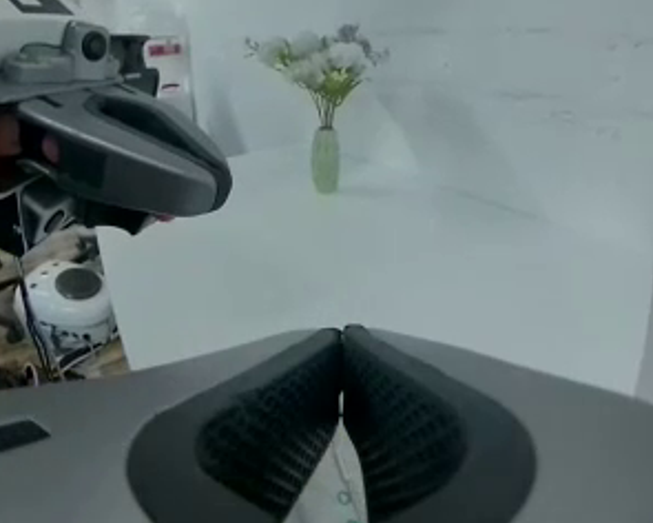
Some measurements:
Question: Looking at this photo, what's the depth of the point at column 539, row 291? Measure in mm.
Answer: About 423 millimeters from the camera.

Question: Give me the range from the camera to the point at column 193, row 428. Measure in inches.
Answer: About 2.8 inches from the camera.

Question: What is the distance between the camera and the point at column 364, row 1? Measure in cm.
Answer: About 66.8 centimeters from the camera.

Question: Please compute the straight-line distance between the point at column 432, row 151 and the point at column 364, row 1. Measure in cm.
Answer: roughly 43.0 centimeters

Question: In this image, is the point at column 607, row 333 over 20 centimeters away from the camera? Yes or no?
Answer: Yes.

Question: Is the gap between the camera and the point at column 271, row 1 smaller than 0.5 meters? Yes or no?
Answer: No.

